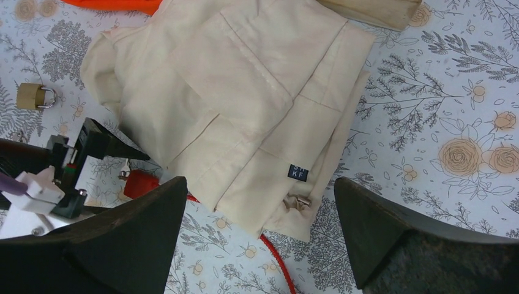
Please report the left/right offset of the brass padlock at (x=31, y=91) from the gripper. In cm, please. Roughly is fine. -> left: 32cm
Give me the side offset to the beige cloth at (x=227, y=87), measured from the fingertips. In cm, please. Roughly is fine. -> left: 3cm
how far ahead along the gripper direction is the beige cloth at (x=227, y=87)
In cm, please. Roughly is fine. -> ~12cm
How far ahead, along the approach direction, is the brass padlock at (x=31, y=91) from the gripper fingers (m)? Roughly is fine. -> ~0.21m
